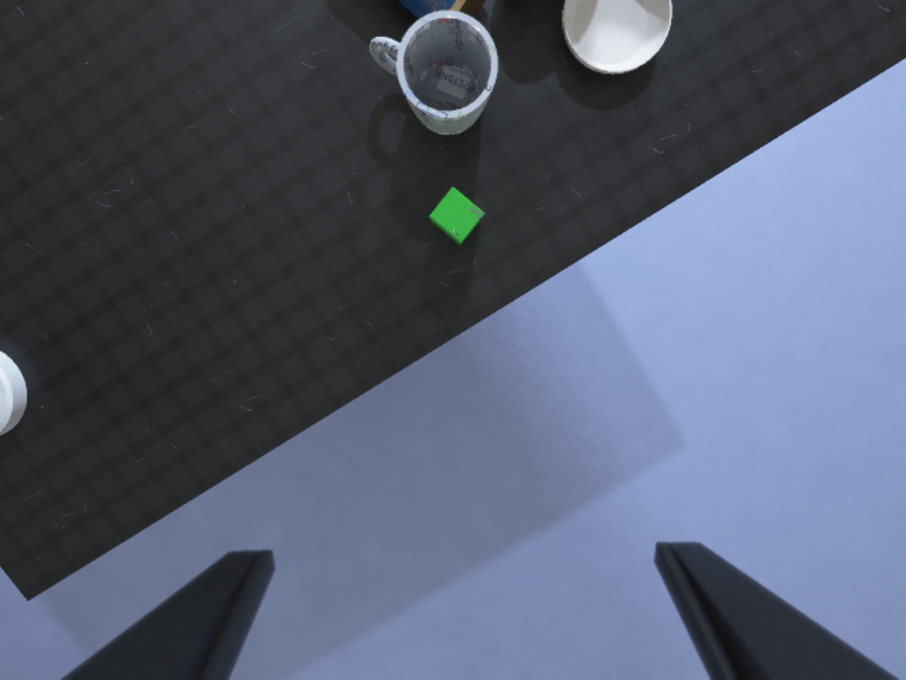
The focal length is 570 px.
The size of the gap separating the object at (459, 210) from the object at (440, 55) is 0.046 m.
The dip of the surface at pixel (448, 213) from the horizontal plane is 0 deg.
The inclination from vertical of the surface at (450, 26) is 2 deg.
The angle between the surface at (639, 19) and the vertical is 90 deg.
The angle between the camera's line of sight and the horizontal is 82 deg.
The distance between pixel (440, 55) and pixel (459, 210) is 0.136 m.
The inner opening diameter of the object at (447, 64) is 0.062 m.
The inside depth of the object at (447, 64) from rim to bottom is 0.084 m.
